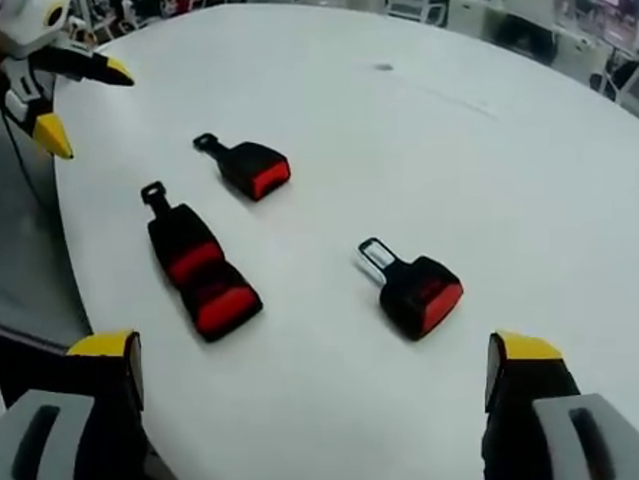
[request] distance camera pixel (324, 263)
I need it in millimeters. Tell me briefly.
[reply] Pixel (324, 263) appears at a camera distance of 254 mm.
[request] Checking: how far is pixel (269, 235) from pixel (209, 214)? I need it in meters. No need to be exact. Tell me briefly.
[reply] Pixel (209, 214) lies at a distance from pixel (269, 235) of about 0.07 m.
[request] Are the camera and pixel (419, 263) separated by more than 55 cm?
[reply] no
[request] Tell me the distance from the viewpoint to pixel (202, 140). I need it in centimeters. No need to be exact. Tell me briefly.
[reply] From the lens, pixel (202, 140) is about 37 cm away.
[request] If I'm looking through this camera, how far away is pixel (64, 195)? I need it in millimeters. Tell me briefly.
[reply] From the lens, pixel (64, 195) is about 305 mm away.
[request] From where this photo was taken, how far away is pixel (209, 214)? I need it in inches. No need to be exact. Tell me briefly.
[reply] Pixel (209, 214) appears at a camera distance of 11 in.
